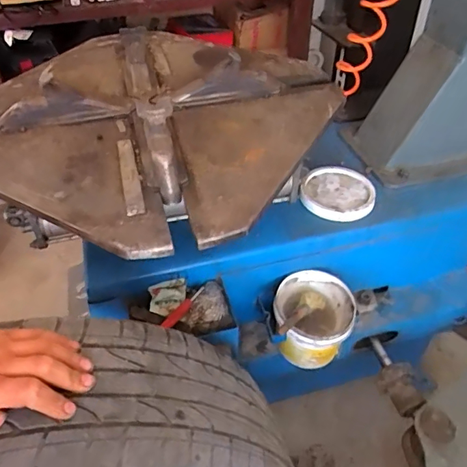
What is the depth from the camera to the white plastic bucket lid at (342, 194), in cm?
80.5
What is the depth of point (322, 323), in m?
0.694
